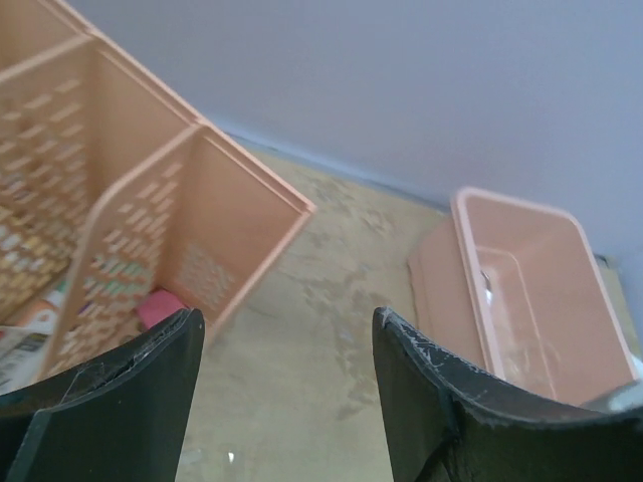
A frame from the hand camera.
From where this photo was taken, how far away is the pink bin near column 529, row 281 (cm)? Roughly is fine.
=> 64 cm
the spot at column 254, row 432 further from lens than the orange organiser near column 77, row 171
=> Yes
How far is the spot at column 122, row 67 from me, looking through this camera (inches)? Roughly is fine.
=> 10 in
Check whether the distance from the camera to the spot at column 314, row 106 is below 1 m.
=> Yes
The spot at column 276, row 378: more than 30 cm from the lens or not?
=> Yes
